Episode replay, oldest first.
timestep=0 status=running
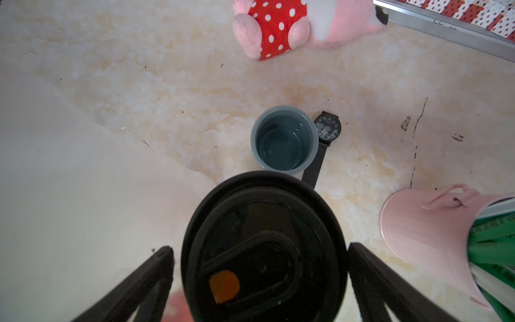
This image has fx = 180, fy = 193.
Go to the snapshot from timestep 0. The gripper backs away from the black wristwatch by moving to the left.
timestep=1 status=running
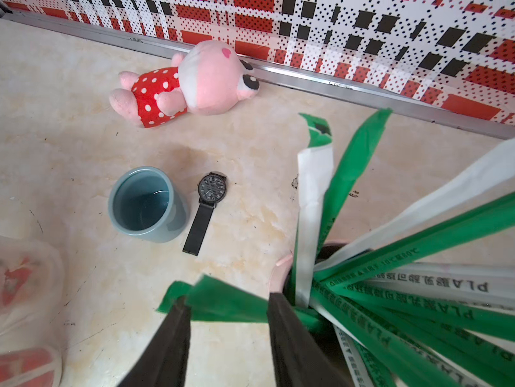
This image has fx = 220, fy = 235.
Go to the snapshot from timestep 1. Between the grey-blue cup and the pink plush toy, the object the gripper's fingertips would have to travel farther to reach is the pink plush toy.
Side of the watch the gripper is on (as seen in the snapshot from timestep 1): right
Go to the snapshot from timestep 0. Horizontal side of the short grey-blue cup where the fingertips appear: left
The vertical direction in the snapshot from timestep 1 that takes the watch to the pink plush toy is up.
